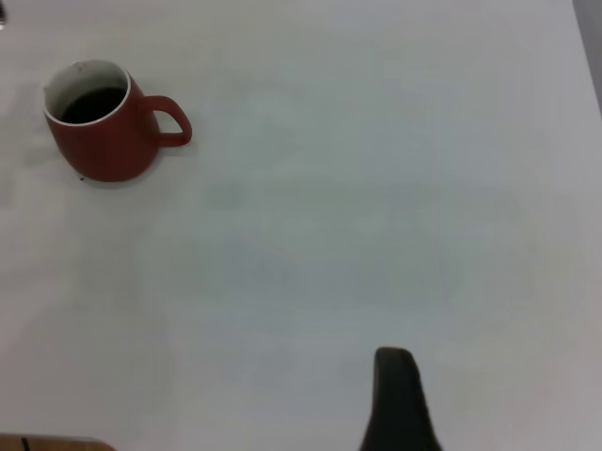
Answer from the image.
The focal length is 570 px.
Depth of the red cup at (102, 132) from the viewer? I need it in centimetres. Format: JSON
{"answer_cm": 50.5}

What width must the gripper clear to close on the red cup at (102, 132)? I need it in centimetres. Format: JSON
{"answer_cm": 9.4}

